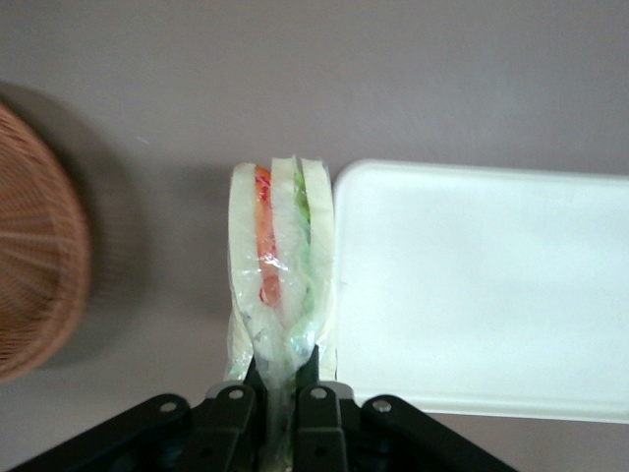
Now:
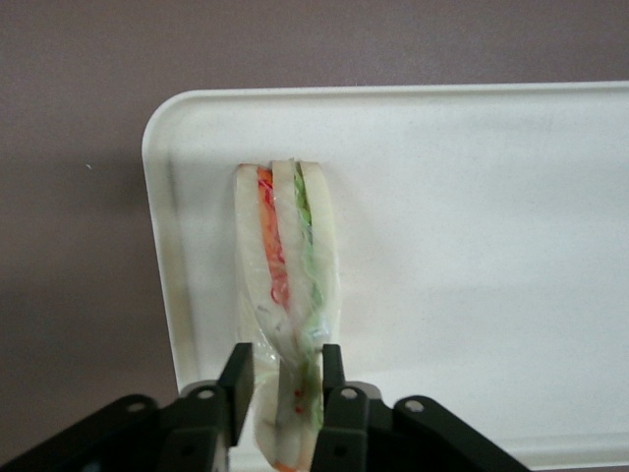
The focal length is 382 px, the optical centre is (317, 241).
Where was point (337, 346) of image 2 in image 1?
on the gripper
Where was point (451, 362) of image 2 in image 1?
[495, 338]
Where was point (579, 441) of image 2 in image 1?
[574, 403]
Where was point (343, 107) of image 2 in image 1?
[450, 172]
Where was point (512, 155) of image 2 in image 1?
[548, 210]
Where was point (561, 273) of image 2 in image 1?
[573, 286]
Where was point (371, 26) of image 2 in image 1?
[473, 127]
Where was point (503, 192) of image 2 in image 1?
[541, 231]
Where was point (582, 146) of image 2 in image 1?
[593, 208]
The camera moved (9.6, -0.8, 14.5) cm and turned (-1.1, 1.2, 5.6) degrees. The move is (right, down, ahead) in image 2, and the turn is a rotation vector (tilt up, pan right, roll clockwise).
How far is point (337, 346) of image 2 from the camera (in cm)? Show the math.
Same point in image 1: it moves with the camera, so can't triangulate
Depth ≈ 15.2 cm
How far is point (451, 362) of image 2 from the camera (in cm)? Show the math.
Same point in image 1: (495, 338)
Lens distortion: small
Without the rotation = (495, 338) rotated by (1.1, -1.2, -5.6) degrees = (493, 312)
Disparity in y = 312 - 362 = -50 px
Pixels from centre = 312 - 241 = 71 px
Depth = (focal length · move down - pixels from centre · move ahead) / disparity = (382 · (-0.8) - 71 · 14.5) / (-50) = (-305.6 - 1029.5) / (-50) = -1335.1 / (-50) = 26.7 cm
